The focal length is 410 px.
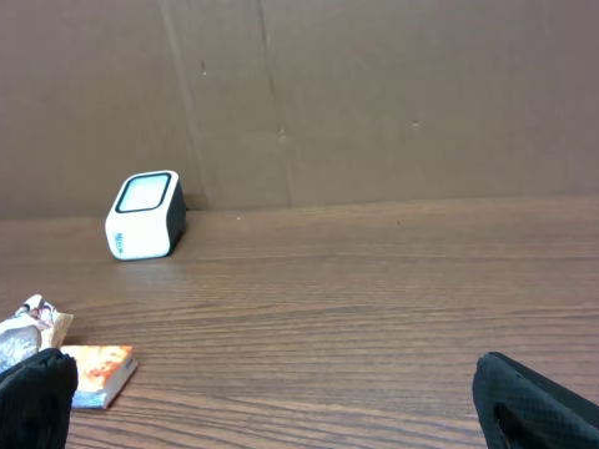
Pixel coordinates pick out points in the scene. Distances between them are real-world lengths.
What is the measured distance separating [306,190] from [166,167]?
24.4 centimetres

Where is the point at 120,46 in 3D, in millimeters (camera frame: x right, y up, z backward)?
(-273, 271, -600)

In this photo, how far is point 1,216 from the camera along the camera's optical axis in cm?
83.3

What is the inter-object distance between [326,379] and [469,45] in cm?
43.6

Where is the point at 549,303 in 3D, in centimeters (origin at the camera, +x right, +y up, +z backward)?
(22.7, -7.2, -37.6)

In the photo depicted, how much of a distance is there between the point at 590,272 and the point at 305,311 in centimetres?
28.5

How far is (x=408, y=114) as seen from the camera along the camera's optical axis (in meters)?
0.562

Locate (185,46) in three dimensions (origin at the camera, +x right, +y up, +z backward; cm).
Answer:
(-16.6, 25.9, -57.9)

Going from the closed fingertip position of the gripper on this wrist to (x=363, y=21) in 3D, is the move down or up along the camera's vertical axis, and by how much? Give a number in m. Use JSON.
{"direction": "up", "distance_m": 0.295}

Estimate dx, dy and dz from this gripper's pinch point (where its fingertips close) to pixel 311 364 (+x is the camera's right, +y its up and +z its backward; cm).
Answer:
(1.4, -8.5, -25.0)

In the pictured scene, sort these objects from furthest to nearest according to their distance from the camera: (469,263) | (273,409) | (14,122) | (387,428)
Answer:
(14,122) → (469,263) → (273,409) → (387,428)

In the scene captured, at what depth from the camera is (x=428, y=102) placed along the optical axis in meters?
0.550

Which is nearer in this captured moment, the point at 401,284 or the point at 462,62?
the point at 401,284

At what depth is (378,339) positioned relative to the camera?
36.1 centimetres

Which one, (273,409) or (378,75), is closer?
(273,409)

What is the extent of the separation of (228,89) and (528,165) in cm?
43.5

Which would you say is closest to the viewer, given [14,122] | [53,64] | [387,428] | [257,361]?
[387,428]

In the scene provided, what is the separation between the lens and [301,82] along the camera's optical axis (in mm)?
571

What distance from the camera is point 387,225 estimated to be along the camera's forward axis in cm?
55.6

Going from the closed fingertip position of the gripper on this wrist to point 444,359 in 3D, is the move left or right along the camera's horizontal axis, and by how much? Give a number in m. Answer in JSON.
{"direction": "right", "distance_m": 0.122}

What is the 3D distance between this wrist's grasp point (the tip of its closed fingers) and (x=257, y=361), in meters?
0.278

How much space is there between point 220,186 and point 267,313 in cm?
31.8

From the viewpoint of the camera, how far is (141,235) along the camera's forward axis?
0.540 m

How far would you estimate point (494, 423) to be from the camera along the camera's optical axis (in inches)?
3.48

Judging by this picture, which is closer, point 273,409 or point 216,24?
point 273,409

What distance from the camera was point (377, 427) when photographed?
28.5cm

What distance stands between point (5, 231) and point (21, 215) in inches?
3.41
